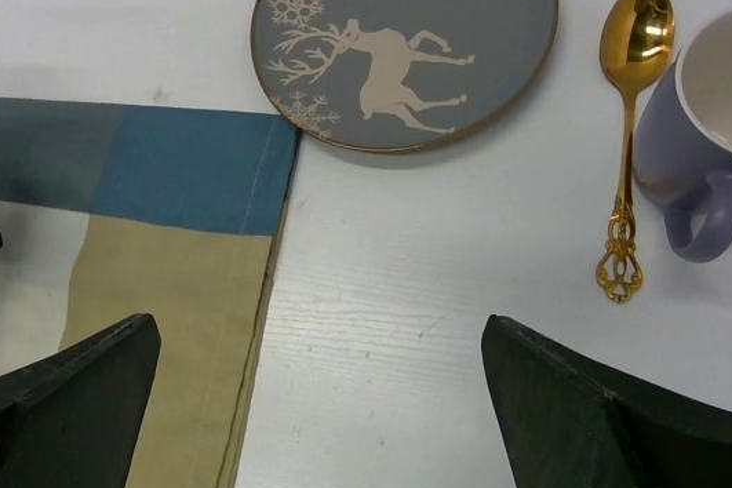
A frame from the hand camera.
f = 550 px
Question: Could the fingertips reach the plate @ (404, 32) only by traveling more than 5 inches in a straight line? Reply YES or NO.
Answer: YES

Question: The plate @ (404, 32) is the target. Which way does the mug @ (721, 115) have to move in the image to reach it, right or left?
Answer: left

